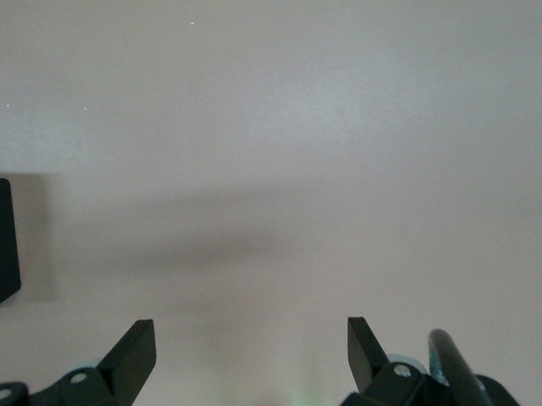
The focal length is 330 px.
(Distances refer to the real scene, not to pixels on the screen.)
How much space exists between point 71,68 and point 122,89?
93 millimetres

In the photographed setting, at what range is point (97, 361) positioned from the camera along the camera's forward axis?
662mm

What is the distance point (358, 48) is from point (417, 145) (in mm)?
196

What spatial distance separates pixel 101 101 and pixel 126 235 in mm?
245

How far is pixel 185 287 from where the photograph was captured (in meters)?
0.632

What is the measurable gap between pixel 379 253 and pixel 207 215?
33.0cm

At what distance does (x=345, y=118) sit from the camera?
0.572m

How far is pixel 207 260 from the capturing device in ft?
2.041

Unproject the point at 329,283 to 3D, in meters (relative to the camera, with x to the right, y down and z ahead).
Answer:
(0.107, 0.152, 0.626)

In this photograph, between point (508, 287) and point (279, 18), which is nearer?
point (279, 18)

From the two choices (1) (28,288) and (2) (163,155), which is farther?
(1) (28,288)

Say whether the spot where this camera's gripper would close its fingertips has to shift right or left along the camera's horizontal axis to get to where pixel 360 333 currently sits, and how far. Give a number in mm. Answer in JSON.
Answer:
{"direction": "right", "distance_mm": 46}

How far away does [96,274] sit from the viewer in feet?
2.069

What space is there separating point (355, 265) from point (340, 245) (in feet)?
0.159

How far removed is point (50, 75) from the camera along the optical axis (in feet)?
1.858

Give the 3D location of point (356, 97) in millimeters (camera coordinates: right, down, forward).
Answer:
(144, -185, 566)

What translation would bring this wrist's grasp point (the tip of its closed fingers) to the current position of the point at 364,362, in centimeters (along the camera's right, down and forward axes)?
(4.5, -0.1, -4.2)

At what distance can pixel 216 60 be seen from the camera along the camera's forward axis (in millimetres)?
558

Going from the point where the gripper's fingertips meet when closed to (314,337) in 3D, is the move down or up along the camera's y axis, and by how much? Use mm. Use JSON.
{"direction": "down", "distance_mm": 203}

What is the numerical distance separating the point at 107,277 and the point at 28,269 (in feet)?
0.513

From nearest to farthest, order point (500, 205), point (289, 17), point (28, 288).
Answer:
point (289, 17) < point (500, 205) < point (28, 288)

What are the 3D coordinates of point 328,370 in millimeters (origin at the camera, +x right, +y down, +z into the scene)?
(111, 338, 660)

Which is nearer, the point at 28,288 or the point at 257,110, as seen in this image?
the point at 257,110

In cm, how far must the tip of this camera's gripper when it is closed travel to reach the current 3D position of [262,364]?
56.2

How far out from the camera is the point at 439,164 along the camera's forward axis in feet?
1.915

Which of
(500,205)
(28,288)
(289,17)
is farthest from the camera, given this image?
(28,288)

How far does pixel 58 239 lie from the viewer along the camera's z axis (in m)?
0.619
